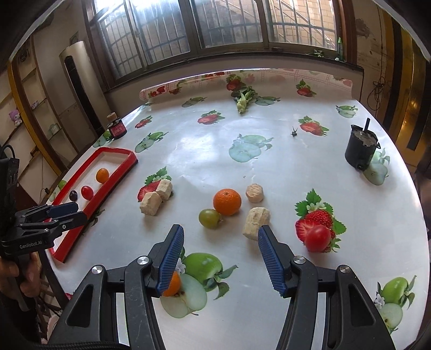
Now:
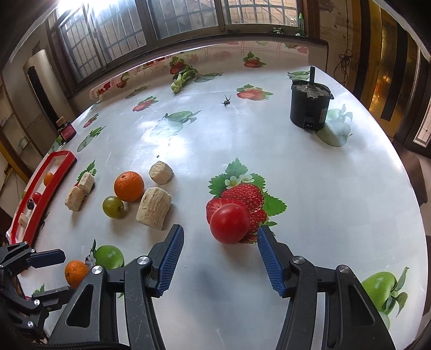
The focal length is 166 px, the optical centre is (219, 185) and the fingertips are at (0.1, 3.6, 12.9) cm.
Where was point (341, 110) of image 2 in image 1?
[382, 153]
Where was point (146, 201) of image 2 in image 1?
[256, 218]
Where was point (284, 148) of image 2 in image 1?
[344, 184]
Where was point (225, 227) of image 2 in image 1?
[319, 242]
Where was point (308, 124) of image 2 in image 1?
[360, 165]
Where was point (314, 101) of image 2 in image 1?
[366, 148]
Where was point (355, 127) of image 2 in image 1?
[390, 169]
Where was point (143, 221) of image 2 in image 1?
[252, 235]
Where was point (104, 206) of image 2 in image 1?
[201, 217]
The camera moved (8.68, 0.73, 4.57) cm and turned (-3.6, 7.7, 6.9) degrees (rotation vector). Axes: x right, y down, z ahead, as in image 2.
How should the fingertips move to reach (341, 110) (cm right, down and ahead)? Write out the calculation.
Match in image 1: (382, 153)
Lens distortion: large, but it has little effect on this depth
With the camera's turn undone = (382, 153) rotated by (3.6, -7.7, -6.9) degrees = (340, 130)
Shift in y = 130 − 110 = 20 px
Pixels from centre = 130 − 185 = -55 px
Depth = (focal length × move down − pixels from centre × move ahead) ÷ shift = (166 × 0.73 − (-55) × 4.57) ÷ 20 = (121.18 − (-251.35)) ÷ 20 = 372.53 ÷ 20 = 18.6 cm
Right of the camera ≈ 19.0 cm
Down from the camera ≈ -11.6 cm
From the fingertips = (right, down, depth) − fingertips = (19.0, -11.6, 18.6) − (0.1, 3.6, 12.9) = (18.9, -15.2, 5.7) cm
Would the fingertips close on that exact spot? no
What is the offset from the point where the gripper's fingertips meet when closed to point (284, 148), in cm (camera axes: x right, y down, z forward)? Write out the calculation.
Match in image 1: (344, 184)
Lens distortion: too large to triangulate
Estimated depth ≈ 19.2 cm
Right of the camera ≈ 8.1 cm
Down from the camera ≈ -4.6 cm
From the fingertips = (right, down, depth) − fingertips = (8.1, -4.6, 19.2) − (0.1, 3.6, 12.9) = (8.0, -8.2, 6.3) cm
Would the fingertips close on that exact spot? no
